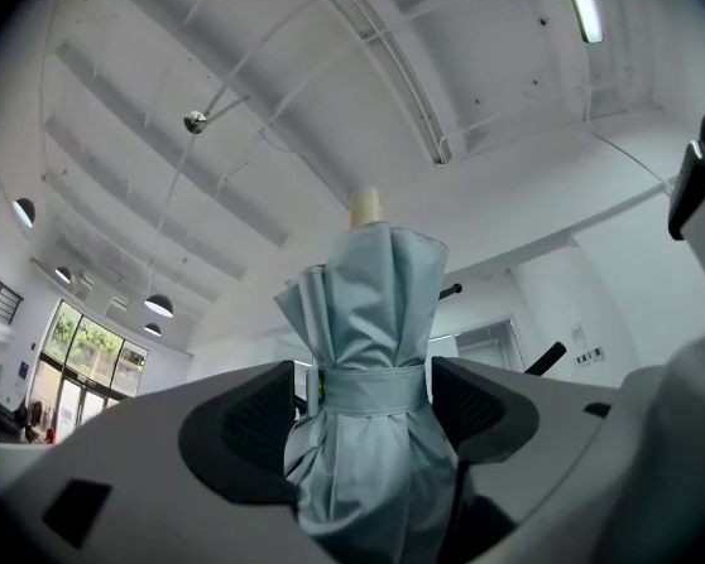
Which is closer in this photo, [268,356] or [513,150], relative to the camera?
[513,150]

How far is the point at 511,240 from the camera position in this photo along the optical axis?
38.39 inches

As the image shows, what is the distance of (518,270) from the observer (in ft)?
6.820

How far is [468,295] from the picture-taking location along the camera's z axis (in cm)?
275.1

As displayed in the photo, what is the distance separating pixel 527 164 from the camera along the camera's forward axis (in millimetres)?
1063

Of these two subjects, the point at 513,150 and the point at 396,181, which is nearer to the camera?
the point at 513,150

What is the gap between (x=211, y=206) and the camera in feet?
7.780

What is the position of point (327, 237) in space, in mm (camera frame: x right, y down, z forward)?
(-309, -546, 2314)

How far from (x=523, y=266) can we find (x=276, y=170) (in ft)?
10.828

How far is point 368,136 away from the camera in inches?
63.41

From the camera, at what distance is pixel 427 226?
1.439 meters

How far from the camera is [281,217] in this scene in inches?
104.28

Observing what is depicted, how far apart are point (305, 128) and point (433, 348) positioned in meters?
3.320

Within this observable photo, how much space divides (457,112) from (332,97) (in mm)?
1185

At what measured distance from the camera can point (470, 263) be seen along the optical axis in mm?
1094

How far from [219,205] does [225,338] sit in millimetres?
2239

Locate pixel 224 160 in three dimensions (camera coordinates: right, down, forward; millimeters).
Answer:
(-1612, -1467, 1871)

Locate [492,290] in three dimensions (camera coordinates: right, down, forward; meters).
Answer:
(2.166, 0.161, 2.535)

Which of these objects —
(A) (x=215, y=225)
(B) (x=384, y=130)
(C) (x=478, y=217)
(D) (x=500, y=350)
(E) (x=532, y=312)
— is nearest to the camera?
(C) (x=478, y=217)

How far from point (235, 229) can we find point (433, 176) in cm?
292.3

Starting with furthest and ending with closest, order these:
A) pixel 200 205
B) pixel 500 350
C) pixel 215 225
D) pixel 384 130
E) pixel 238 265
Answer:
1. pixel 500 350
2. pixel 238 265
3. pixel 215 225
4. pixel 200 205
5. pixel 384 130

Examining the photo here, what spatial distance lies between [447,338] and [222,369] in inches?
153.84

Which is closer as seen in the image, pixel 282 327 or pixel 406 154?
pixel 406 154
